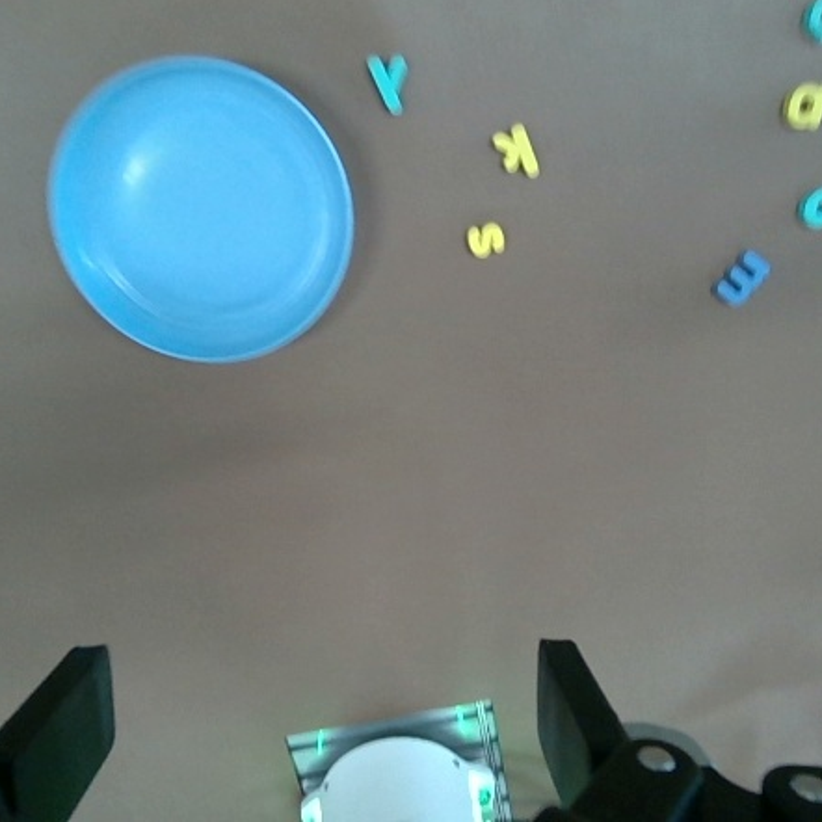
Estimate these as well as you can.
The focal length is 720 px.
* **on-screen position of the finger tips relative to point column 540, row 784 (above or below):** above
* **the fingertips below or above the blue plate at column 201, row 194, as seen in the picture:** below
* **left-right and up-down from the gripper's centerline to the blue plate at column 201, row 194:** left: 107 millimeters; up: 162 millimeters
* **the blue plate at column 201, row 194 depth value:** 488 millimeters
